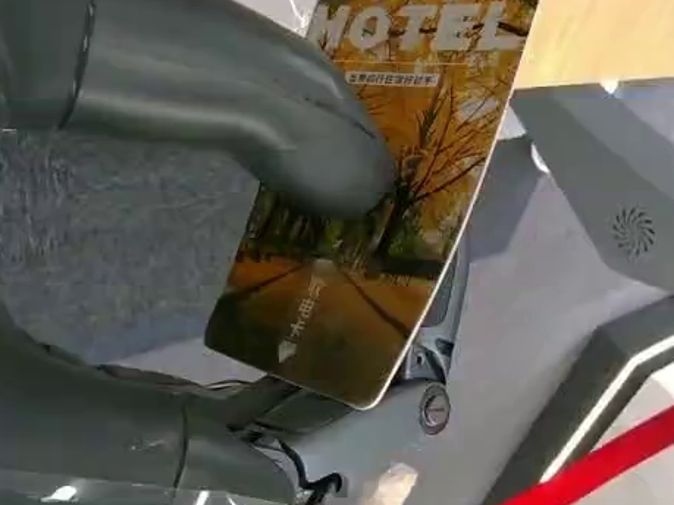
From where the picture was taken, the surface at (x=627, y=218) is about 114.4 cm away.
From where the picture was taken, the surface at (x=69, y=244) is about 118.8 cm away.
From where the picture was taken, the surface at (x=82, y=289) is about 127.3 cm away.
From where the picture was taken, the surface at (x=657, y=160) is about 113.8 cm away.
From where the picture was taken, the surface at (x=595, y=154) is about 116.6 cm away.
From where the picture was taken, the surface at (x=41, y=238) is about 115.2 cm away.
The range from the camera to the surface at (x=614, y=71) is 36.0 cm.
A string stretched from the surface at (x=41, y=238) to the surface at (x=69, y=244) would measure 5.0 cm.
